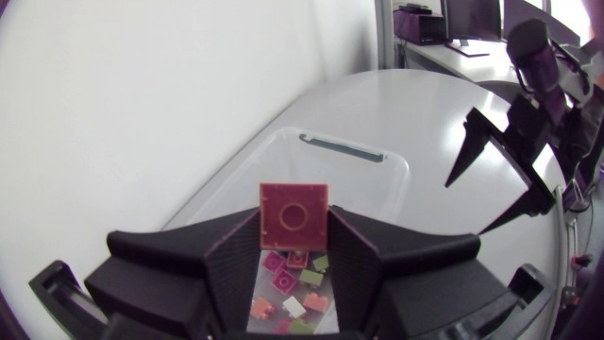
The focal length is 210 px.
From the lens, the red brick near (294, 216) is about 3.9 inches away.
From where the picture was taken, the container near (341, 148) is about 11.0 inches away.
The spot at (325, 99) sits 27.4 inches from the camera.
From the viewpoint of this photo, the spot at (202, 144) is 19.5 inches away.
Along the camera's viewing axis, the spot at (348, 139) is 20.8 inches out.
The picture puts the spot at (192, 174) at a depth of 19.4 inches.
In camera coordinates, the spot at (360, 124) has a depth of 22.2 inches.
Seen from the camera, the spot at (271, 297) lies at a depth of 11.2 inches.
